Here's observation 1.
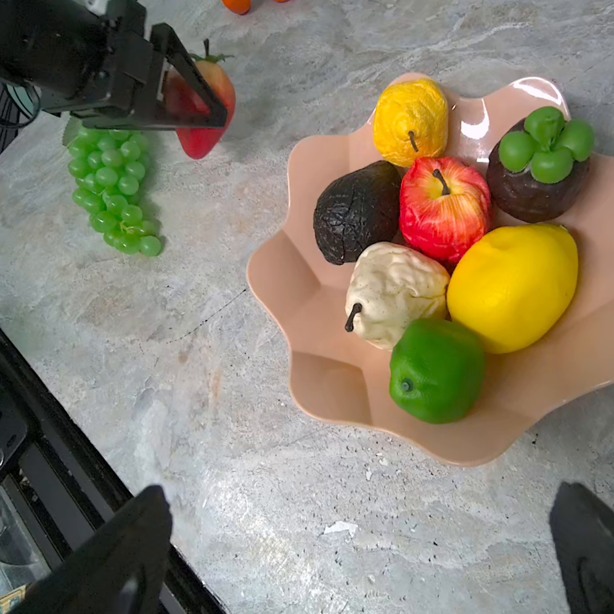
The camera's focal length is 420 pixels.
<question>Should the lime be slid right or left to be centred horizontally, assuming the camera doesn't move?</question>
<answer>left</answer>
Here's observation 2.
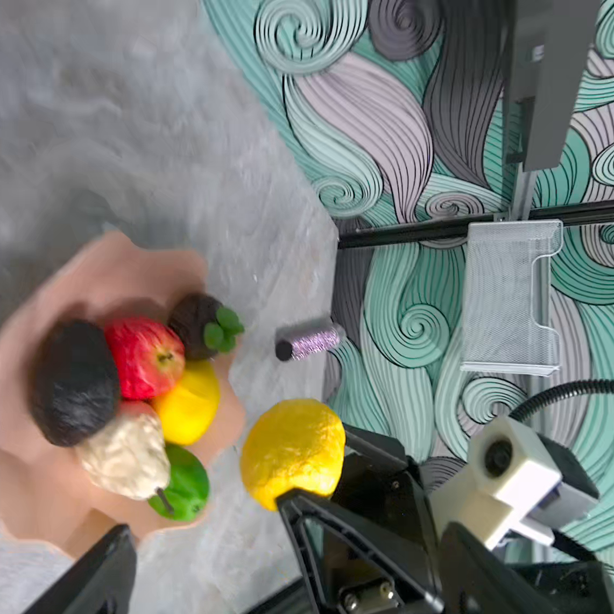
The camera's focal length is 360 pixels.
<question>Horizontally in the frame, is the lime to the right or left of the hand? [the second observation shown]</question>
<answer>left</answer>
